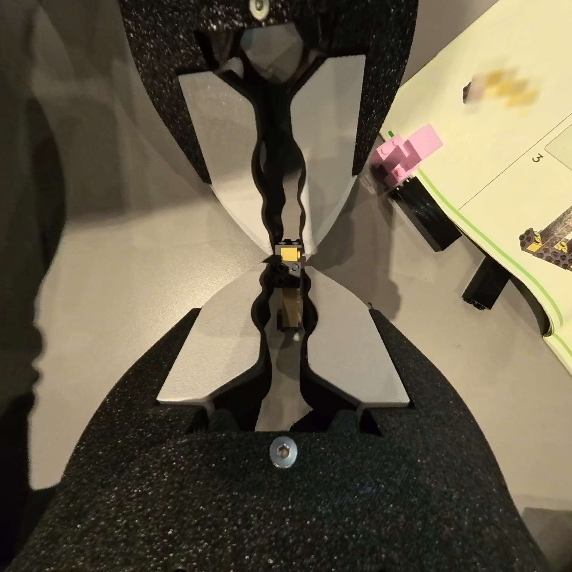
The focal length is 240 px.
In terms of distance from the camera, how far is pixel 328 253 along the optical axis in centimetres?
16.1

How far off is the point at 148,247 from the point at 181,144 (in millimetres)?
79

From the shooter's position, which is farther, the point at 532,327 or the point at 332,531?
the point at 532,327

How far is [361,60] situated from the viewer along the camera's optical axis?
81 millimetres

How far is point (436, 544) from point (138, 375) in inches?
2.95

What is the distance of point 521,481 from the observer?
0.171 m

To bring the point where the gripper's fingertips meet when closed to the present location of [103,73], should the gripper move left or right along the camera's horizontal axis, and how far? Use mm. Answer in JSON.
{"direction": "left", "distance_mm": 115}

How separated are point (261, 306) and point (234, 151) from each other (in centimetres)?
6.9

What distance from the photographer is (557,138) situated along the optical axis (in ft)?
0.503

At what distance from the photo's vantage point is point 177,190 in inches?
6.15

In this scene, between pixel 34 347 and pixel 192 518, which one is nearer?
pixel 192 518

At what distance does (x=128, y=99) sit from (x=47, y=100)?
0.050 meters

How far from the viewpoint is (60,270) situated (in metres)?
0.157

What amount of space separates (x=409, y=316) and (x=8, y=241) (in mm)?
269

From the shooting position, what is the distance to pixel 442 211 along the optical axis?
0.499 ft

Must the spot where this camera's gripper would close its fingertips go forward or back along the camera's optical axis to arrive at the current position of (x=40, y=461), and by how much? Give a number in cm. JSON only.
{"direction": "forward", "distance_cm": 2.0}

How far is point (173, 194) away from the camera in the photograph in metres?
0.156

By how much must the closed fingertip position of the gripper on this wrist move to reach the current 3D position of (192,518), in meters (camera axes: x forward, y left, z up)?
(-0.102, 0.016, -0.049)

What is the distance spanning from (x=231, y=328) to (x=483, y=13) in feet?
0.810

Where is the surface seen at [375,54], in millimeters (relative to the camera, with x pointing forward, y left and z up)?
(80, -30, 77)

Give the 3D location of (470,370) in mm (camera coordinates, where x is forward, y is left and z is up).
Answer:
(166, -128, -59)

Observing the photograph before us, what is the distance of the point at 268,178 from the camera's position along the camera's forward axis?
0.157 m

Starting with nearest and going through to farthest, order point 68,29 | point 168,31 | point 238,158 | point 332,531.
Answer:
point 332,531 → point 168,31 → point 238,158 → point 68,29

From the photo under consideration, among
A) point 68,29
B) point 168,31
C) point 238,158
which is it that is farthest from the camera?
point 68,29

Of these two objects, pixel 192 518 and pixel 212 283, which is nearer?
pixel 192 518

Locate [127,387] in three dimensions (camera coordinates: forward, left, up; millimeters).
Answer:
(65, 43, -28)

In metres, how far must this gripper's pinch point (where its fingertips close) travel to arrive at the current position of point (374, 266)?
0.062
